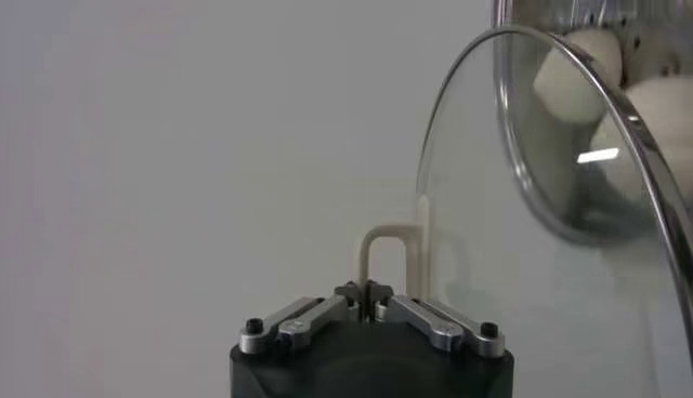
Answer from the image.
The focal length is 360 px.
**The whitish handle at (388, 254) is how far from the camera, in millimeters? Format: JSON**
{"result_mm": 524}

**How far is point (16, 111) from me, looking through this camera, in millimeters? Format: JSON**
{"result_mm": 551}

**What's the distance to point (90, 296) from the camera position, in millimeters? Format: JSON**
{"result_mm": 558}

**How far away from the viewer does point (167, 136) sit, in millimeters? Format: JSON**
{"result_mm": 549}

